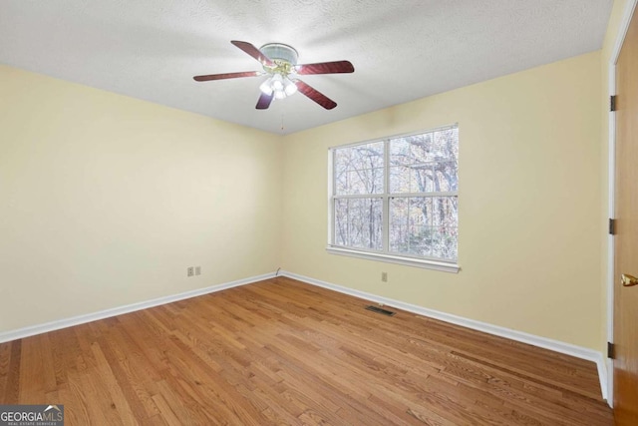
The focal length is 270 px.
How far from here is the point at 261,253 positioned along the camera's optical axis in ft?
15.1

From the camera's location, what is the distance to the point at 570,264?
229 centimetres

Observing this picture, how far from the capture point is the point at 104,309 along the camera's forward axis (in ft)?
9.87

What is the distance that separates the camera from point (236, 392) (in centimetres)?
182

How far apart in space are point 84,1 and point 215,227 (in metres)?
2.77

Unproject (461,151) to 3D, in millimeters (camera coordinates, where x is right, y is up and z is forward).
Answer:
(1520, 661, 2896)

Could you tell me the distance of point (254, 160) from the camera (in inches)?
175

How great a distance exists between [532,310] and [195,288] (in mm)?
3890

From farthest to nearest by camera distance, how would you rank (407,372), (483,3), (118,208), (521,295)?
(118,208) > (521,295) > (407,372) > (483,3)

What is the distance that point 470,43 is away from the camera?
2.11m

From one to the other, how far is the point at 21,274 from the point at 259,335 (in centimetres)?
232

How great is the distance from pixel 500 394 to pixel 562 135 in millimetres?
2126

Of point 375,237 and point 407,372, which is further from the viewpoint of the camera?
point 375,237

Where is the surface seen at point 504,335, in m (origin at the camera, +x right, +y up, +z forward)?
(1.78, -1.17, 2.59)

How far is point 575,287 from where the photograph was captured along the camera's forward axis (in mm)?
2268

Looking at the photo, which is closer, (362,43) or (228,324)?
(362,43)

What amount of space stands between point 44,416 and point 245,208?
10.1 ft

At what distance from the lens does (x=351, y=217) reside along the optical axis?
4.06 meters

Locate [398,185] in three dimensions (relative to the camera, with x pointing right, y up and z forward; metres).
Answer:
(1.02, 0.36, 3.50)

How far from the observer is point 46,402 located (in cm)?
171

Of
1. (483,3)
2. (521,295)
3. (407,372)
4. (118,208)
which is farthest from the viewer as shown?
(118,208)

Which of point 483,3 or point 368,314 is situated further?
point 368,314

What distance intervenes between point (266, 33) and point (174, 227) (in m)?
2.67
